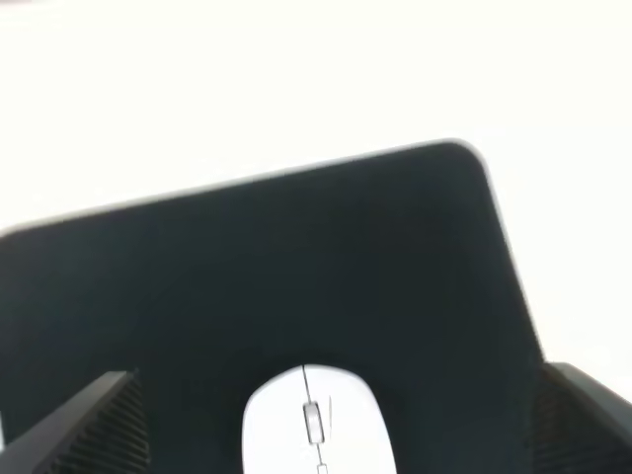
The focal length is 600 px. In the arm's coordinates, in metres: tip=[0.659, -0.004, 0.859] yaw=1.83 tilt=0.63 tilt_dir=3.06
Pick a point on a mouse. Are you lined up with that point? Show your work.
Mouse: at (312, 420)
Where the gripper would land if it went straight down: (260, 371)
Offset right in the image ≈ 0.020 m
Offset up in the image ≈ -0.018 m
Image right, in the arm's axes = (cos(yaw), sin(yaw)) = (cos(1.83), sin(1.83)) = (-0.256, 0.967)
Image up, in the arm's axes = (-sin(yaw), cos(yaw)) = (-0.967, -0.256)
Move = offset right · image right + offset up · image up = 0.020 · (-0.256, 0.967) + (-0.018) · (-0.967, -0.256) = (0.012, 0.024) m
Goal = tip + move = (0.659, -0.004) + (0.012, 0.024) = (0.671, 0.020) m
Length of the move = √(0.012² + 0.024²) = 0.027 m
Lined up (within 0.02 m)? 0.027 ≥ 0.02, so no
